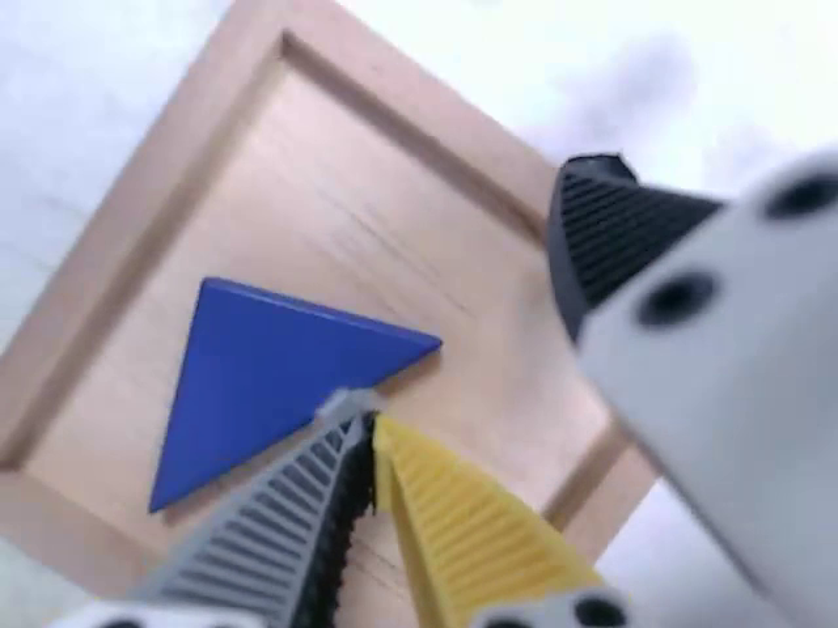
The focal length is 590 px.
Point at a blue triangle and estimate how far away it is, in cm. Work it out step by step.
Position in the image: (269, 373)
Endpoints: (209, 278), (297, 430)
Apparent span = sqrt((297 - 209)**2 + (430 - 278)**2) = 176 px
Real span ~ 3.4 cm
Distance = focal length * real span / apparent span = 590 * 3.4 / 176 = 11.4 cm
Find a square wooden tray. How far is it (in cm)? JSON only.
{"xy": [157, 185], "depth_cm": 11.8}
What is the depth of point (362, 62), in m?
0.12
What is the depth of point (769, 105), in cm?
12.7
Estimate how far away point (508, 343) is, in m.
0.13
